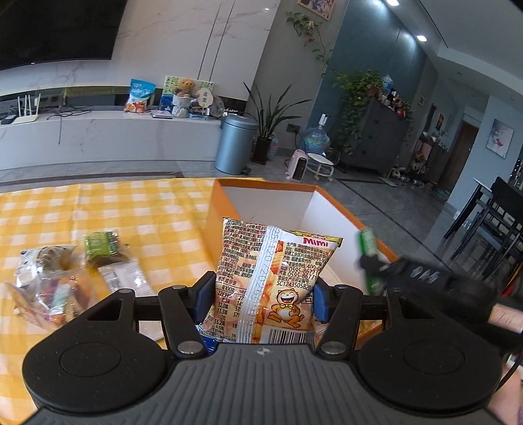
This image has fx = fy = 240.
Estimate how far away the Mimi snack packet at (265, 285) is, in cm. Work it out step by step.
Real span ≈ 5.2 cm
Edges: (216, 274), (312, 296)
Span in the image = sqrt((312 - 216)^2 + (296 - 274)^2) = 98 px
Distance from the camera = focal length * real span / span in the image = 240 * 5.2 / 98 = 12.7 cm
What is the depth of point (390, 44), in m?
2.140
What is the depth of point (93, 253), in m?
0.259
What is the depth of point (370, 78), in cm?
212.4
